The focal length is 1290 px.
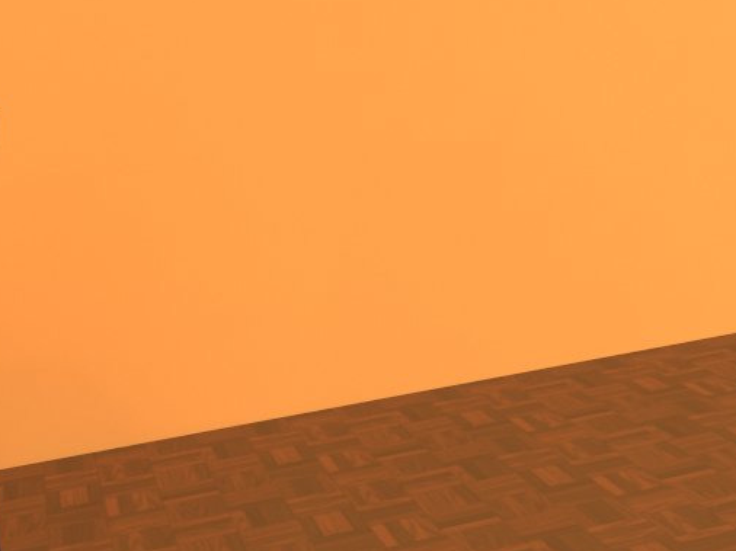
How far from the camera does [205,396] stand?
2.94 metres

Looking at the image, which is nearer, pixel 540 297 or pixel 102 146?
pixel 102 146

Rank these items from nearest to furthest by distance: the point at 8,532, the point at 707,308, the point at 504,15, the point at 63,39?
the point at 8,532 → the point at 63,39 → the point at 504,15 → the point at 707,308

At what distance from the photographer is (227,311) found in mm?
2924

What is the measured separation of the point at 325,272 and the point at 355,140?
1.02 feet

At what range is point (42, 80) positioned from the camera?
2749 millimetres

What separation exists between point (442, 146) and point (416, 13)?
31cm

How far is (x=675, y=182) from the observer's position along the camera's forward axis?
316 centimetres

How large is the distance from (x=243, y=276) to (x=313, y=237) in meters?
0.18

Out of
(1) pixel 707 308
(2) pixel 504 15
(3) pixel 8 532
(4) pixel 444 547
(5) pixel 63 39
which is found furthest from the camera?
(1) pixel 707 308

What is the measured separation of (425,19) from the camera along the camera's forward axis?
2.93 meters

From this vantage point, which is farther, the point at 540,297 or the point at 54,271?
the point at 540,297

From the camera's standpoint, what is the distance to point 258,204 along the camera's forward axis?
114 inches

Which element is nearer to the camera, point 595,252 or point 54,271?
point 54,271

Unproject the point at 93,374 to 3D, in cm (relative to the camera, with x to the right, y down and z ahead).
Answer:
(-59, 21, 287)

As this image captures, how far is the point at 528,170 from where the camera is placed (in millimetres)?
3056

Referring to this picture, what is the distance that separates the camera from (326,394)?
3.01 m

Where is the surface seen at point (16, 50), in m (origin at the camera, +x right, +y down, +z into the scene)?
(-0.73, -0.47, 2.72)

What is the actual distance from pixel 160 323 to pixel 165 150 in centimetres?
38

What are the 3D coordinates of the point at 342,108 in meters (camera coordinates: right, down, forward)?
(-0.06, -0.38, 2.92)

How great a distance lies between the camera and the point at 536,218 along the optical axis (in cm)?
308

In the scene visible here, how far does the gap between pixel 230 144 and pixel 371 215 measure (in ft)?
1.19

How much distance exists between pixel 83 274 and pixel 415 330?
0.76m
